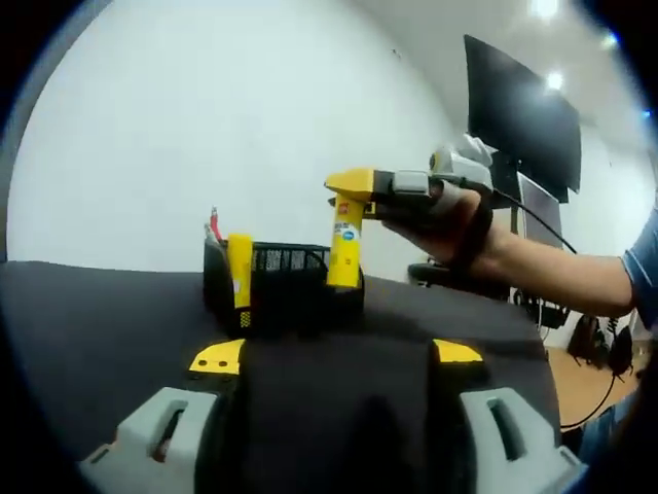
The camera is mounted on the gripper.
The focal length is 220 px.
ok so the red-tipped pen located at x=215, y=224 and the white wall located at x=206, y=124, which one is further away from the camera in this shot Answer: white wall
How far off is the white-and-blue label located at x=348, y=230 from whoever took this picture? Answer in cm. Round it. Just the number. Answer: 21
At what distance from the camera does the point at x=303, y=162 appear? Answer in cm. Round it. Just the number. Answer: 72
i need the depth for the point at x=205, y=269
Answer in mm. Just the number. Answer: 283
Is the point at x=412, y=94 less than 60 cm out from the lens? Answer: no
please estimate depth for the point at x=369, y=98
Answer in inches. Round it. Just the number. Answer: 37
